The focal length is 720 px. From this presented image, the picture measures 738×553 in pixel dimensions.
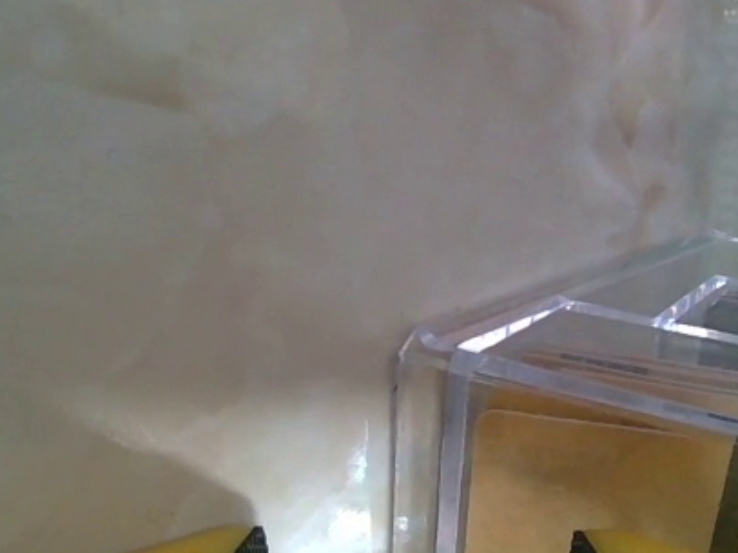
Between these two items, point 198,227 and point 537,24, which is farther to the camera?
point 537,24

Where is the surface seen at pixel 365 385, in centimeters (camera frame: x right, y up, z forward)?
(0.0, -1.5, 10.1)

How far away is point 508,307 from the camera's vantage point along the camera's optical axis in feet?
0.39

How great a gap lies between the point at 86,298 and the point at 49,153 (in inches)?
0.57

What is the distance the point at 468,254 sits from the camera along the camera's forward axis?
10.8cm

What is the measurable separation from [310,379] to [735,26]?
116mm

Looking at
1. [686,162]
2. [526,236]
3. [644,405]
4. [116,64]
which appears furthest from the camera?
[686,162]

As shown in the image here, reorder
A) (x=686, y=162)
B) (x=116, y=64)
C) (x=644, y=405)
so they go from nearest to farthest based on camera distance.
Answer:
1. (x=116, y=64)
2. (x=644, y=405)
3. (x=686, y=162)

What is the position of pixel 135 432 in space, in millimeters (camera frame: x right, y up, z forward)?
(-26, -17, 80)

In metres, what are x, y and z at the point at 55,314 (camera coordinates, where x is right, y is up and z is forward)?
(-0.030, -0.004, 0.071)

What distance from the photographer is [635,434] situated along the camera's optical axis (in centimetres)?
9.0

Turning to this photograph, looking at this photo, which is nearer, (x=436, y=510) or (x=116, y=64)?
(x=116, y=64)

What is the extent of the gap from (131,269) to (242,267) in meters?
0.01

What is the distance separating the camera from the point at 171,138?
0.07 m

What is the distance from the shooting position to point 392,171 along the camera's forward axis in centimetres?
9.4

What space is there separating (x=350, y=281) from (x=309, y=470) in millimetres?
27

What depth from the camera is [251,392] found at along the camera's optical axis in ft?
0.29

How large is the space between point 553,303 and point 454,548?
1.79 inches

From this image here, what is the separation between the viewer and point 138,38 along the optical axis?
69mm

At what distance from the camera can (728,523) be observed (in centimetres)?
9.1

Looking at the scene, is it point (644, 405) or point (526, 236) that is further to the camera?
point (526, 236)

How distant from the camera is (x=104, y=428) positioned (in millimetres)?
77
